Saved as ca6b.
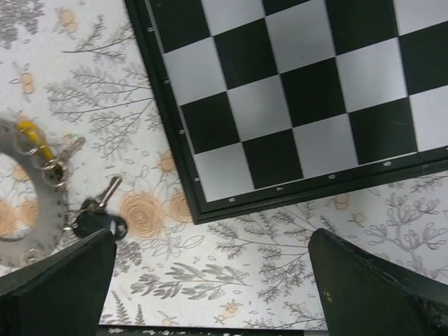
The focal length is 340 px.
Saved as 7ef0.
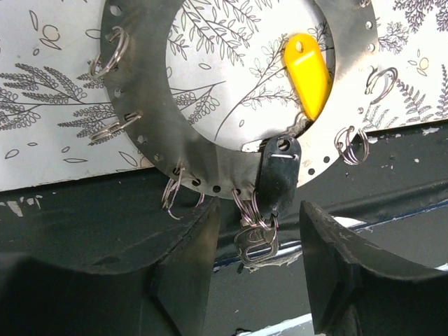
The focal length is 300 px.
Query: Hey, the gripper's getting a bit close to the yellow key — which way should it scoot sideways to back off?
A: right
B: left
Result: B
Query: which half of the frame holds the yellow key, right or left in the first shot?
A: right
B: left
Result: B
